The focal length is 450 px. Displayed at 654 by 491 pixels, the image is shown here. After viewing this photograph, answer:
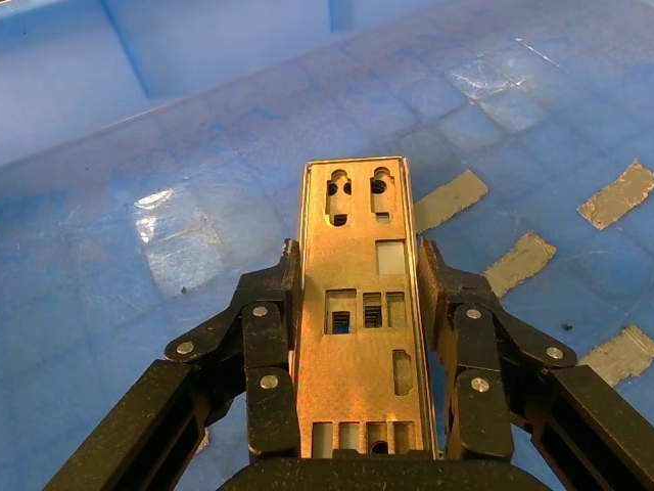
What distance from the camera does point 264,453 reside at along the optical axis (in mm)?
77

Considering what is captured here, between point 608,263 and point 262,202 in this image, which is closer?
point 608,263

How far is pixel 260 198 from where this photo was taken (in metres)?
0.22

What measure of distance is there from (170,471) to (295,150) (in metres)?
0.17

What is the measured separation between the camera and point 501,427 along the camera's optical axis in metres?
0.08

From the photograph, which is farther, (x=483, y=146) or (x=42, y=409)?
(x=483, y=146)

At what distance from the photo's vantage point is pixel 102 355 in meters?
0.18

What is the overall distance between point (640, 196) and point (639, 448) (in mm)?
159

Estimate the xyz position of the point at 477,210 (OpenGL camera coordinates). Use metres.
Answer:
(0.069, 0.016, -0.201)

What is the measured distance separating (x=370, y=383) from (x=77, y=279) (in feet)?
0.46

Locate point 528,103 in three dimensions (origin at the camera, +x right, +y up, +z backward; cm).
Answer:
(11.0, 7.7, -23.9)

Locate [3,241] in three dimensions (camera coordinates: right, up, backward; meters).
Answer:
(-0.154, 0.002, -0.214)

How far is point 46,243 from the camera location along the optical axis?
211 millimetres

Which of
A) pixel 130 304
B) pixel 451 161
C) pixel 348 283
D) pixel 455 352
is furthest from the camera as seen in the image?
pixel 451 161

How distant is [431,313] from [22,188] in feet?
0.72

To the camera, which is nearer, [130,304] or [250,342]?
[250,342]

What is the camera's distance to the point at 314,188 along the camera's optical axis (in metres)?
0.19

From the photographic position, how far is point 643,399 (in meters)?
0.15

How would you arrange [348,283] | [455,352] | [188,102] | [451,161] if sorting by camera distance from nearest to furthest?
[455,352] < [348,283] < [451,161] < [188,102]

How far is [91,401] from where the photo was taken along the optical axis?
16.6 cm

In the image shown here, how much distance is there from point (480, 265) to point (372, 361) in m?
0.07

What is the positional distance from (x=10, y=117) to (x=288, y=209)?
15.4 centimetres

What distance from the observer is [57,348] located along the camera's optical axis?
180 millimetres
